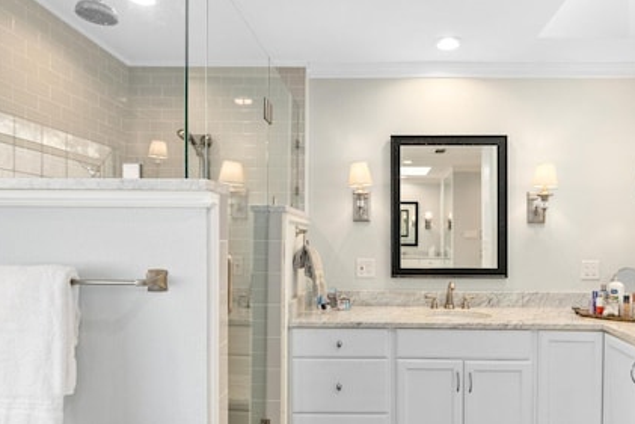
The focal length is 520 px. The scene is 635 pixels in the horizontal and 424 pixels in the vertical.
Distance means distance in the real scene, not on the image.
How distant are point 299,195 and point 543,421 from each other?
1.87m

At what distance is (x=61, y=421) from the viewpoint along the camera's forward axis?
1.42 meters

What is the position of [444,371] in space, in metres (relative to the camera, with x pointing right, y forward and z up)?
(0.65, 2.58, -0.82)

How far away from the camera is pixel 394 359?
262 centimetres

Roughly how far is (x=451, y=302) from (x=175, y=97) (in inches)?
85.9

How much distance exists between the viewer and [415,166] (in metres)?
3.27

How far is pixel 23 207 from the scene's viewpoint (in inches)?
60.7

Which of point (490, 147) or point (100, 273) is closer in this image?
point (100, 273)

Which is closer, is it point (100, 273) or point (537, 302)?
point (100, 273)

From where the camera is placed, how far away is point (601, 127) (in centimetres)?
319

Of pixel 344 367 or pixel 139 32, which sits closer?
pixel 139 32

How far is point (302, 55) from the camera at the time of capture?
320cm

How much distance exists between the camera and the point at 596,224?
3154 mm

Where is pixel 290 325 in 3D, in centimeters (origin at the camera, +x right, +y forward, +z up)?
(-13, 265, -58)

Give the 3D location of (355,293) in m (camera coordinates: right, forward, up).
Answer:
(0.24, 3.27, -0.52)

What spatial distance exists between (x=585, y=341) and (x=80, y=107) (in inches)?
96.2

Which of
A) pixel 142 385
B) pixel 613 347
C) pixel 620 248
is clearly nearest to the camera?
pixel 142 385

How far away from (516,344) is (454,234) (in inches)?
33.4

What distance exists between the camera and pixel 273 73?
9.04 ft

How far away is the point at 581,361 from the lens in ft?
8.25

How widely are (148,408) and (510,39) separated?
101 inches

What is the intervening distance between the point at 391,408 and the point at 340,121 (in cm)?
176

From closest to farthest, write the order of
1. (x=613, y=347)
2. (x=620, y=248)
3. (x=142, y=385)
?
1. (x=142, y=385)
2. (x=613, y=347)
3. (x=620, y=248)
